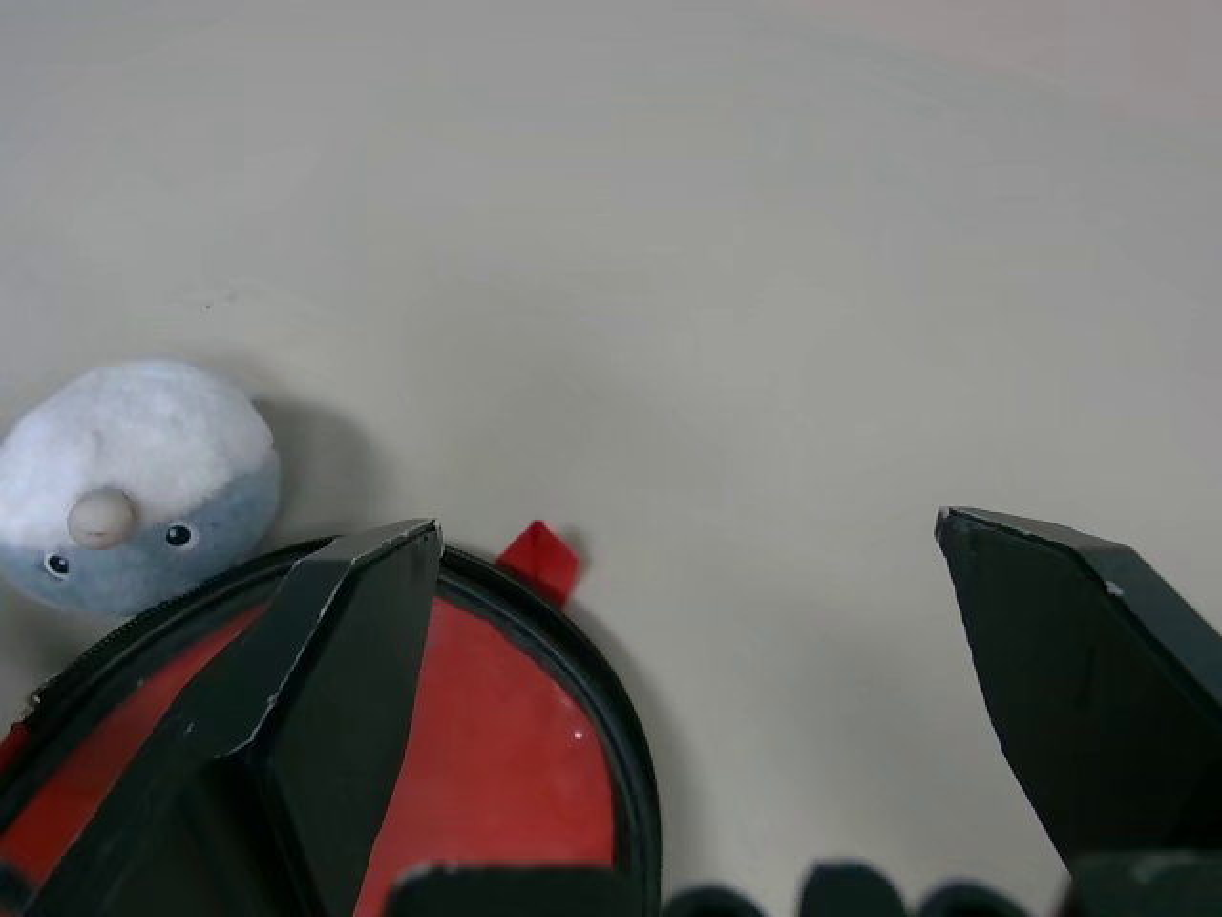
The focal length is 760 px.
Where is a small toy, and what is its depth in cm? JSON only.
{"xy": [125, 490], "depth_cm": 20.7}
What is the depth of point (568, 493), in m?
0.263
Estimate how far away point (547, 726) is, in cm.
21.1
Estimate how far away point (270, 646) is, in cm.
6.6
